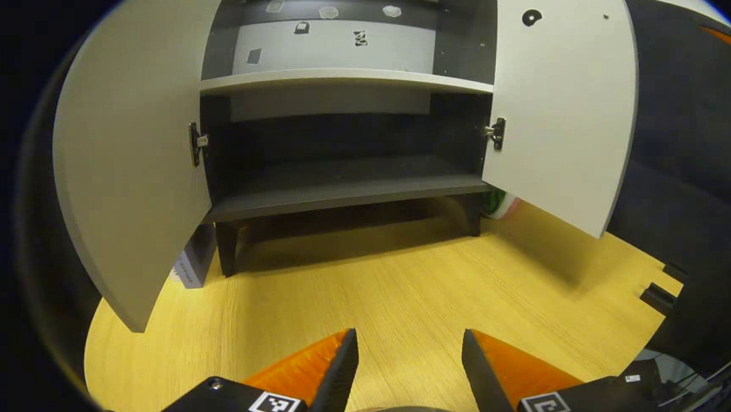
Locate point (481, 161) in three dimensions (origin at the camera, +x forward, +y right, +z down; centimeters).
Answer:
(43.4, 19.9, -9.1)

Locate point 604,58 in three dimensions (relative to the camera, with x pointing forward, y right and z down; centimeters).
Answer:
(17.1, 26.2, -20.8)

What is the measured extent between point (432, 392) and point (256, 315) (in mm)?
236

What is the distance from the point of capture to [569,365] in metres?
0.19

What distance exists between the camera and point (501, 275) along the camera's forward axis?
0.37m

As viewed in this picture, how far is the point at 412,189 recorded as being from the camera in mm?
402

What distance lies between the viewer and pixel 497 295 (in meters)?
0.33

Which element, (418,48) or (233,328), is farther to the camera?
(418,48)

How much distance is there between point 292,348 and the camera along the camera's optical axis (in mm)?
258

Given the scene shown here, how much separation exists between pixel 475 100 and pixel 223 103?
18.13 inches

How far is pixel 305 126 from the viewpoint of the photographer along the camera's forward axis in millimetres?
564

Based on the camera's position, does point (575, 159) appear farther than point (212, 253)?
No

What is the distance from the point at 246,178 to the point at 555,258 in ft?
1.98

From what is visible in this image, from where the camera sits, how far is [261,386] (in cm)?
7.6

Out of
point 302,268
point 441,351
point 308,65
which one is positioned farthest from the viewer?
point 308,65

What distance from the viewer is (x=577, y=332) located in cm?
23.3

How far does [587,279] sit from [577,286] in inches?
1.61
